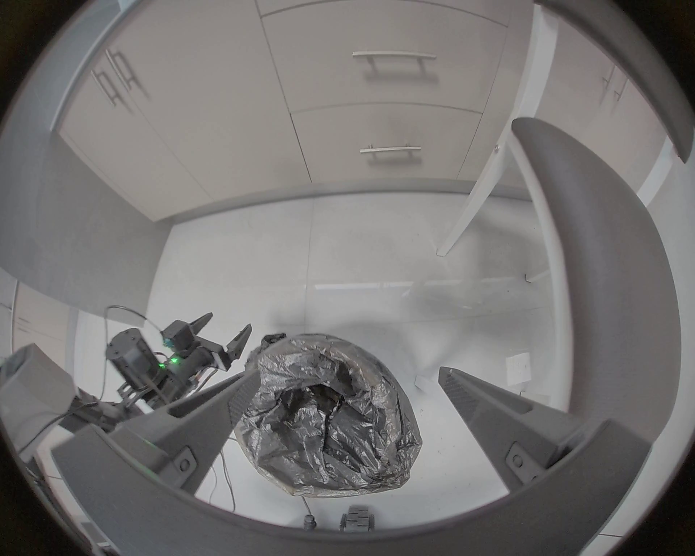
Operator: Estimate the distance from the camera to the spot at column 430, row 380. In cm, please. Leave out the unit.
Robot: 41.9
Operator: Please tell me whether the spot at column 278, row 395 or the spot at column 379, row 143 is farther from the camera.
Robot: spot at column 379, row 143
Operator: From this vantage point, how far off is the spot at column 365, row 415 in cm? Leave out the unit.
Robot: 23.9
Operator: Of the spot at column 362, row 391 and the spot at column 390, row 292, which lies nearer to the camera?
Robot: spot at column 362, row 391
